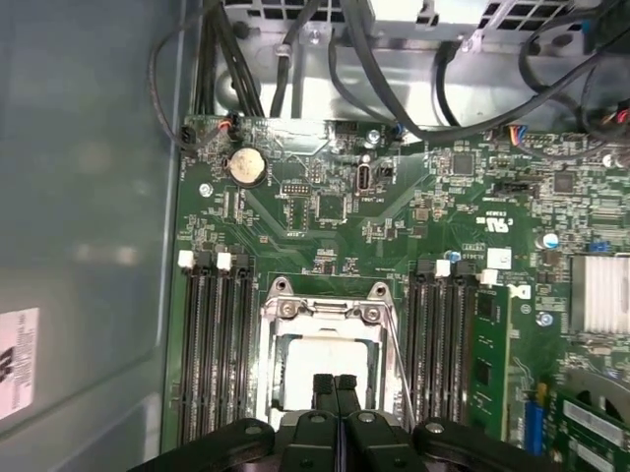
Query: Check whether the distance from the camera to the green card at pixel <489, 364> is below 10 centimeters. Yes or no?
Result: no
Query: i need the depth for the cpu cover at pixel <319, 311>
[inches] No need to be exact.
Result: roughly 8 inches
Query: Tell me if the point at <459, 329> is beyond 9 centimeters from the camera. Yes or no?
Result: yes
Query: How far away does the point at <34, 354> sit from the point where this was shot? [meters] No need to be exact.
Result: roughly 0.12 meters
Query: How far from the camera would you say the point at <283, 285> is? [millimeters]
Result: roughly 222 millimeters
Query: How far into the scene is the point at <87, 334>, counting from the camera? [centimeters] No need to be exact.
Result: roughly 15 centimeters
